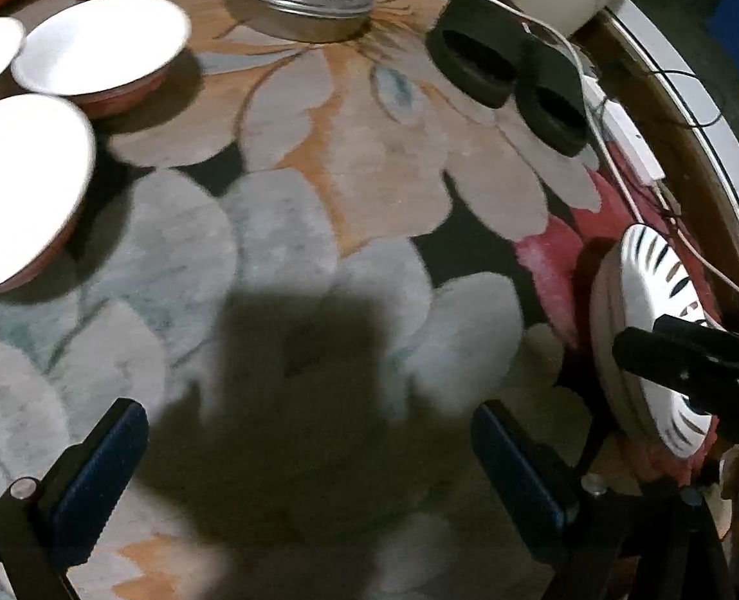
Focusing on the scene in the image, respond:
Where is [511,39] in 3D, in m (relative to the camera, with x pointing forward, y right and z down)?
(0.321, 0.155, -0.259)

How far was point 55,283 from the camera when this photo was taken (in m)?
0.149

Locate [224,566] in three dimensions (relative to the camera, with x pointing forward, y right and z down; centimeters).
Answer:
(14.2, -6.1, 12.2)

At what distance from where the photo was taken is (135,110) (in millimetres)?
194

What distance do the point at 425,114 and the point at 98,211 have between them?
24.6 centimetres

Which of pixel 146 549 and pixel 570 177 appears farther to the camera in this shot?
pixel 570 177

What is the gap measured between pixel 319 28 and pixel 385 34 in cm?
8.8

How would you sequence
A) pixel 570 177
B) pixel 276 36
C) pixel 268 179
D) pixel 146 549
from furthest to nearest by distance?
1. pixel 570 177
2. pixel 276 36
3. pixel 268 179
4. pixel 146 549

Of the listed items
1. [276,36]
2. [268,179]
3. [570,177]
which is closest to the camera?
[268,179]

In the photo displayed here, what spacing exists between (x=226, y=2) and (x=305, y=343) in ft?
0.959

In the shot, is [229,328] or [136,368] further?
[229,328]

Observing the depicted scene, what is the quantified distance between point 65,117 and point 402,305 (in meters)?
0.203

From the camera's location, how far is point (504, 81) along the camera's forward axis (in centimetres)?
33.0

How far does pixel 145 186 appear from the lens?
7.21 inches

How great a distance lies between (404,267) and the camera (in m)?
0.230

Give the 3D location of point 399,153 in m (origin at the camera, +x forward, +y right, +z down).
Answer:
(0.261, 0.022, -0.101)

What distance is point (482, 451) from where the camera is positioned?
0.353ft

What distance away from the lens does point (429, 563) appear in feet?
0.583

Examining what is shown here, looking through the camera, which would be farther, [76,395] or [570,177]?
[570,177]

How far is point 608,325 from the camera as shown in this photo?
0.788ft

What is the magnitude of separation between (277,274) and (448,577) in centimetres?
19.2

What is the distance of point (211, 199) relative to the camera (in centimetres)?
19.7

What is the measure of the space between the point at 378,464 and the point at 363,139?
0.202 m
